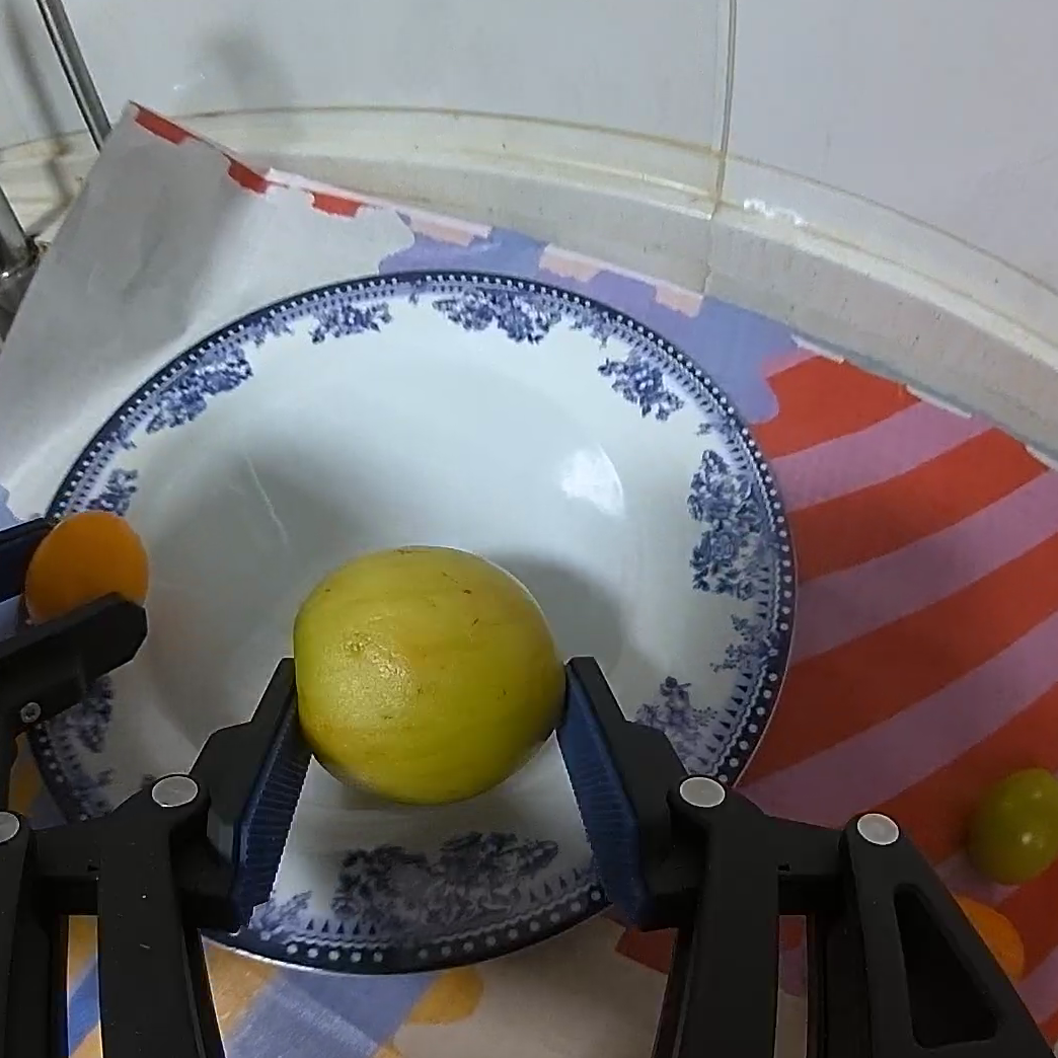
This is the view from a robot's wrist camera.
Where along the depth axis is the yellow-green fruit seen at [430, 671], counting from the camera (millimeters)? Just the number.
96

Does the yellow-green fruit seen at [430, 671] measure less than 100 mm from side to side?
Yes

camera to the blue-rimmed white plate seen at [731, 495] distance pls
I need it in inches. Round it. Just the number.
6

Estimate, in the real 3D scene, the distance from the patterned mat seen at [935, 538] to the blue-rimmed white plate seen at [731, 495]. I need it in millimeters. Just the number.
73

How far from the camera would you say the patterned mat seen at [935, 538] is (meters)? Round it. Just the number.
0.14

